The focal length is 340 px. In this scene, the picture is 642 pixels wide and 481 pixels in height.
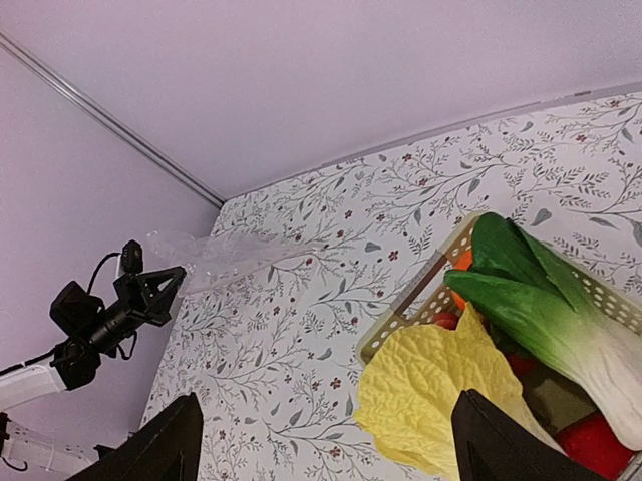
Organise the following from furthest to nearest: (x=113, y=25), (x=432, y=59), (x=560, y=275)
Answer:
(x=113, y=25), (x=432, y=59), (x=560, y=275)

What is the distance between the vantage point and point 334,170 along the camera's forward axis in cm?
70.3

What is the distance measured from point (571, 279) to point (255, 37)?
56.6 cm

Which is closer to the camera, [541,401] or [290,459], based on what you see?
[541,401]

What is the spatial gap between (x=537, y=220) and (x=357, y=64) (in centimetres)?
36.9

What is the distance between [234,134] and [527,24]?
634mm

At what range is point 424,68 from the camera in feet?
1.588

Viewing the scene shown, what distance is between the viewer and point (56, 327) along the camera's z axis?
24.78 inches

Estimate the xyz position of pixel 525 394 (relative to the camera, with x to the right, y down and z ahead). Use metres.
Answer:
(0.205, 0.157, 0.281)

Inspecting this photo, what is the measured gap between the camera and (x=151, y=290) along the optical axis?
485mm

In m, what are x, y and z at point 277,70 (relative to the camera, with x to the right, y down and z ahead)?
(-0.081, -0.305, 0.566)

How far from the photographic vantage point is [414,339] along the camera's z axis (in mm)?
211

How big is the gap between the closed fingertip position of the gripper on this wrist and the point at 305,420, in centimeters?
40.0

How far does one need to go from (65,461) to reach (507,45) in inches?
39.26

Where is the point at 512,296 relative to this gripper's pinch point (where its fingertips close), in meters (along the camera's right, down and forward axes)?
(0.138, -0.011, 0.129)

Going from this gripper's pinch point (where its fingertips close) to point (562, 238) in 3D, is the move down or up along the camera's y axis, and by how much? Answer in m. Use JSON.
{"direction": "up", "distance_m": 0.053}

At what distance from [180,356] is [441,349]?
70.3 centimetres

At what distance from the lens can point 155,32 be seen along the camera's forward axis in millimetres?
523

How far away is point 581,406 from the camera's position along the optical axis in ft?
0.770

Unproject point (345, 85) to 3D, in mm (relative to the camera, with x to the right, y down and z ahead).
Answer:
(41, -269, 559)

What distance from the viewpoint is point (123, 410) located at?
0.727 meters

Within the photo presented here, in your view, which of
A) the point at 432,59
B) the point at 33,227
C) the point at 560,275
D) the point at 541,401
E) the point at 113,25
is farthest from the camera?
the point at 33,227

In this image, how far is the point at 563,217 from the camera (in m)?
0.345

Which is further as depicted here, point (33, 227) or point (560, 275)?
point (33, 227)

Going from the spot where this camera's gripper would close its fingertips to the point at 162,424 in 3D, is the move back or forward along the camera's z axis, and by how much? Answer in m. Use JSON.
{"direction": "back", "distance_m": 0.021}

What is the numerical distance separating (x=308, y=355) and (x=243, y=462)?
21.4cm

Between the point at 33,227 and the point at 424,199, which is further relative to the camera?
the point at 33,227
